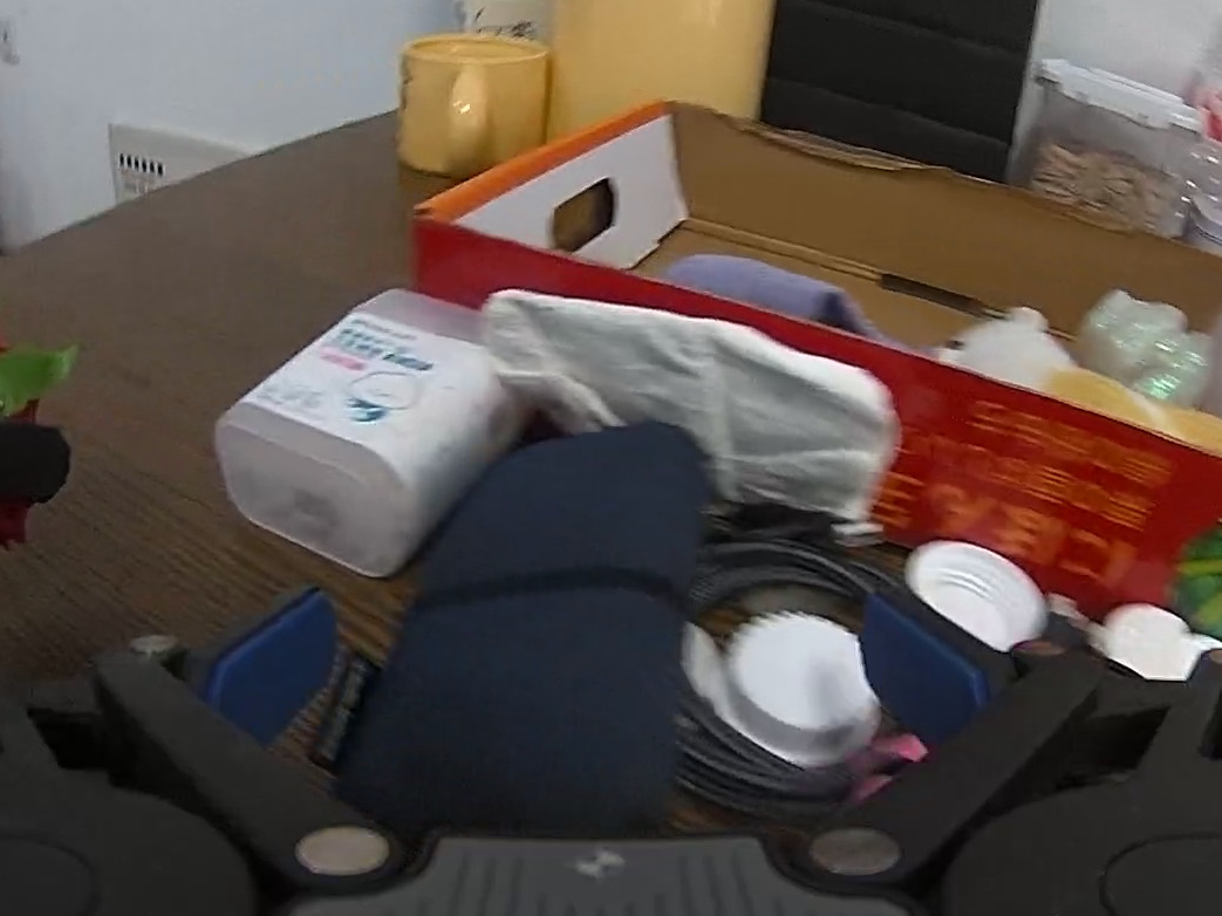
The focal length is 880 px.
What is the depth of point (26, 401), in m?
0.181
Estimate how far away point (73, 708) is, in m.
0.074
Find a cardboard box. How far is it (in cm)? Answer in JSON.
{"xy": [1105, 508], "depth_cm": 21.5}
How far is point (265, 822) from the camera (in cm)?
5.8
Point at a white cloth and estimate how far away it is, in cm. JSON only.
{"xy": [799, 430], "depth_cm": 22.1}
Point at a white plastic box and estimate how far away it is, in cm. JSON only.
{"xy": [350, 451], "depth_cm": 21.8}
